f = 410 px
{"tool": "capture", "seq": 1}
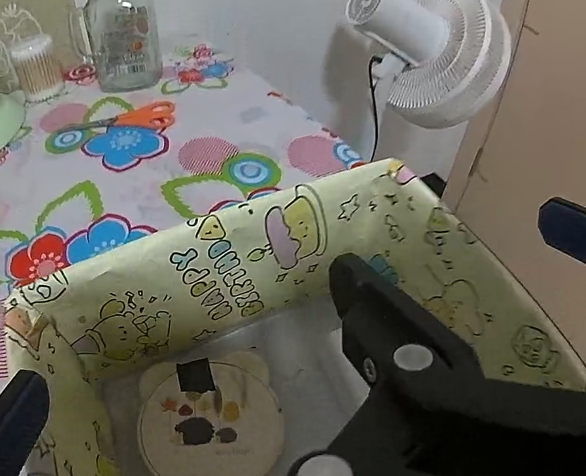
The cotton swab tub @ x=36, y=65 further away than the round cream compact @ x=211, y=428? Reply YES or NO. YES
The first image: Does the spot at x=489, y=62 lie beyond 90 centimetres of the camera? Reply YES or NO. NO
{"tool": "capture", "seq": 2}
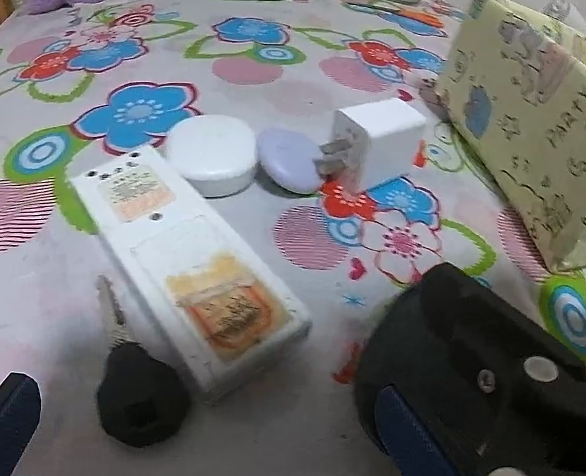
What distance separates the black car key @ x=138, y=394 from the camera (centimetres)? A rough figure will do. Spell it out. twelve centimetres
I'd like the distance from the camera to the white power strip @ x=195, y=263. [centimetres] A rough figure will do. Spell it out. fourteen centimetres
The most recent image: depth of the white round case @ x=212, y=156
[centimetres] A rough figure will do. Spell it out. nineteen centimetres
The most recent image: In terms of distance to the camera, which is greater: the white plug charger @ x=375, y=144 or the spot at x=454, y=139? the spot at x=454, y=139
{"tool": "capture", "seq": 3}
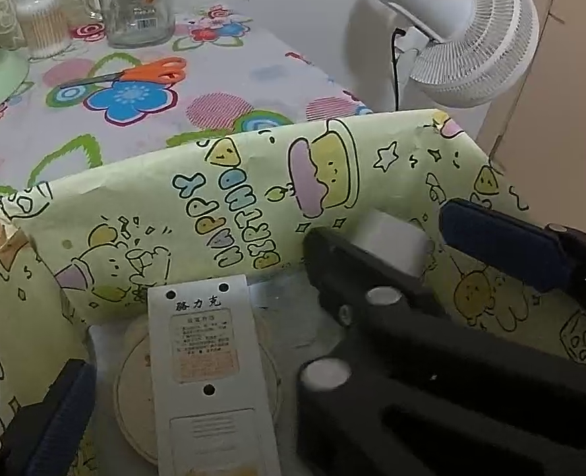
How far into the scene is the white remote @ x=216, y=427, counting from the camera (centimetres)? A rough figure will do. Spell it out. thirteen centimetres
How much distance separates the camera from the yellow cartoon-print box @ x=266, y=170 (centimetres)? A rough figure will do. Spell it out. fifteen centimetres
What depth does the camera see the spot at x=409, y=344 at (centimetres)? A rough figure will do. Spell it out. seven centimetres
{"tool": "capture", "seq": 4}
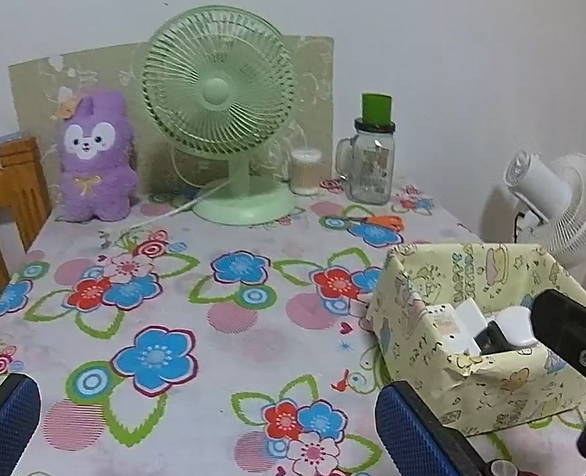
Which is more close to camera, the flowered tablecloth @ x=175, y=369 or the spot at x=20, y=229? the flowered tablecloth @ x=175, y=369
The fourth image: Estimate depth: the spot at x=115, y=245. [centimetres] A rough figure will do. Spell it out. fifty-five centimetres
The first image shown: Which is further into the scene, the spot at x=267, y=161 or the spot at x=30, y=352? the spot at x=267, y=161
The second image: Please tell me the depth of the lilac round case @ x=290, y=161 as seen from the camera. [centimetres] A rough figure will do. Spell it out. nineteen centimetres
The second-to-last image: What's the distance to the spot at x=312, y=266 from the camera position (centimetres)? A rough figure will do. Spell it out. twelve centimetres
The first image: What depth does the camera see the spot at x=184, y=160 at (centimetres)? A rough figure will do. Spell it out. thirty-four centimetres
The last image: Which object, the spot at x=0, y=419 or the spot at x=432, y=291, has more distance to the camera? the spot at x=432, y=291
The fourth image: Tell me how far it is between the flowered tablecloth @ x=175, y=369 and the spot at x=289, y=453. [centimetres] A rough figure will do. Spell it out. fourteen centimetres
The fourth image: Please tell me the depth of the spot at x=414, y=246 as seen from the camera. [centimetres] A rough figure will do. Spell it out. thirty-seven centimetres
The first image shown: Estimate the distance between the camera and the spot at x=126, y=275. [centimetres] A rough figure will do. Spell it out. fifteen centimetres
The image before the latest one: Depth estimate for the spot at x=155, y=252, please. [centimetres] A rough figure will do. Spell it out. fifteen centimetres
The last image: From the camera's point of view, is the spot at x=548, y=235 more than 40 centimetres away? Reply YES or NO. YES
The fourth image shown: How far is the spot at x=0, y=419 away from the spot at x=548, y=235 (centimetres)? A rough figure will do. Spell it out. ninety-eight centimetres
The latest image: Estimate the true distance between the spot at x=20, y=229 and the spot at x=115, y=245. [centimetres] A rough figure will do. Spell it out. twenty-seven centimetres
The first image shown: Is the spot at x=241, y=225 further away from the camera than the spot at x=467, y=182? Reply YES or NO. NO
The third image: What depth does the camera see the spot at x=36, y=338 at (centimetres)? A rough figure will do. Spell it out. twelve centimetres
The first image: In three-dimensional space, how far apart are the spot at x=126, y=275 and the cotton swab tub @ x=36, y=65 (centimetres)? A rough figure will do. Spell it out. thirty-nine centimetres
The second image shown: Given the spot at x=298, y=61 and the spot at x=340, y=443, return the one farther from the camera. the spot at x=298, y=61
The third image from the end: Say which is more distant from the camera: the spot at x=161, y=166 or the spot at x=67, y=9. the spot at x=67, y=9
